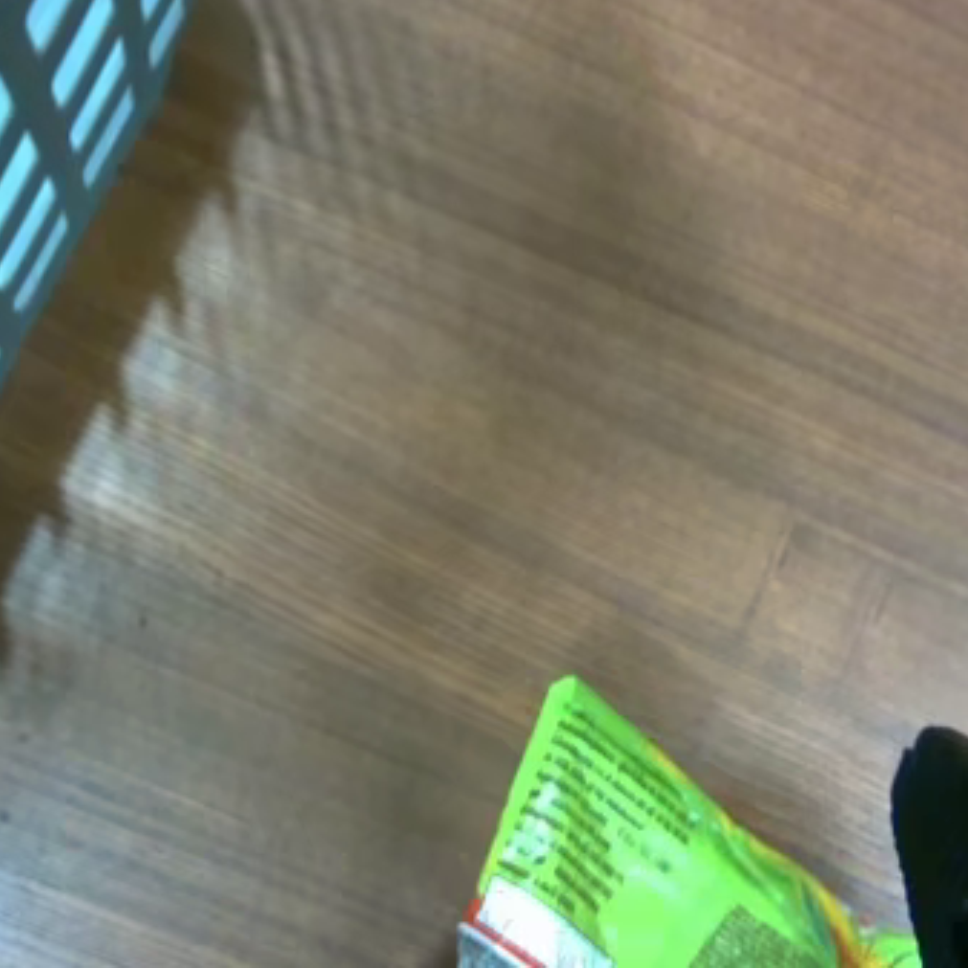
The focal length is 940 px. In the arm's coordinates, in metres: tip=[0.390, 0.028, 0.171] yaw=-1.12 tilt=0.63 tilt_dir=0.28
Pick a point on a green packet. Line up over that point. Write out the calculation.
Green packet: at (627, 880)
Going straight down, the gripper lands at: (359, 666)
Error right in the picture ~ 0.072 m
Error up in the picture ~ -0.055 m
Picture right, in the arm's axes = (cos(yaw), sin(yaw)) = (cos(-1.12), sin(-1.12)) = (0.436, -0.900)
Picture up, in the arm's axes = (-sin(yaw), cos(yaw)) = (0.900, 0.436)
Move = error right * picture right + error up * picture up = 0.072 * (0.436, -0.900) + (-0.055) * (0.900, 0.436) = (-0.018, -0.089) m
Goal = tip + move = (0.390, 0.028) + (-0.018, -0.089) = (0.372, -0.061) m
Distance to move = sqrt((-0.018)**2 + (-0.089)**2) = 0.091 m
Lined up before moving (within 0.02 m)? 0.091 >= 0.02, so no
